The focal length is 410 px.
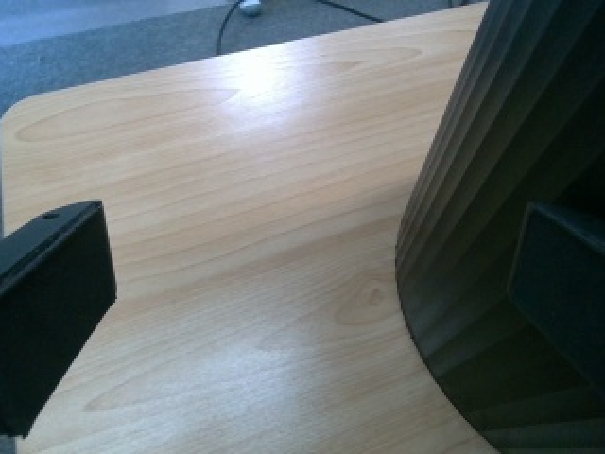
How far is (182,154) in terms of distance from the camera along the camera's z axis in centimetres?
24.4

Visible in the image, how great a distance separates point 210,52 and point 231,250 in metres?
1.211

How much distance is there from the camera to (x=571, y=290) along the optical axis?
7.5 cm

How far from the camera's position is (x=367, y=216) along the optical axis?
23.1 centimetres

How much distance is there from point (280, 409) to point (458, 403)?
0.252 ft

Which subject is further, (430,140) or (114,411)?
(430,140)

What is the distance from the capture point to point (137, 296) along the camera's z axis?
19.6 cm

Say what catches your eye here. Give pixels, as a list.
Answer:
- bin wall [532,142]

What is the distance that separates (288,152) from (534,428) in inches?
7.13

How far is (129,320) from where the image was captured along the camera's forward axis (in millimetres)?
190

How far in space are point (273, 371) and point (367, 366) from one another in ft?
0.141

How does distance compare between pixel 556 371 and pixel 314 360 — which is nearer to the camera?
pixel 556 371

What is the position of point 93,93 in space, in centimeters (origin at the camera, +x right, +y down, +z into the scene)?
(-13.8, -8.8, 26.6)

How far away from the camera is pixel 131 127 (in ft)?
0.828

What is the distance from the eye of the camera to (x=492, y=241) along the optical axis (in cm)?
11.8

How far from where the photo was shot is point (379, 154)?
256 mm

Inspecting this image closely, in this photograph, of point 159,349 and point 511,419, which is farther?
point 159,349

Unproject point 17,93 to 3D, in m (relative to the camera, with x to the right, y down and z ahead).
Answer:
(-0.795, -0.372, 1.110)
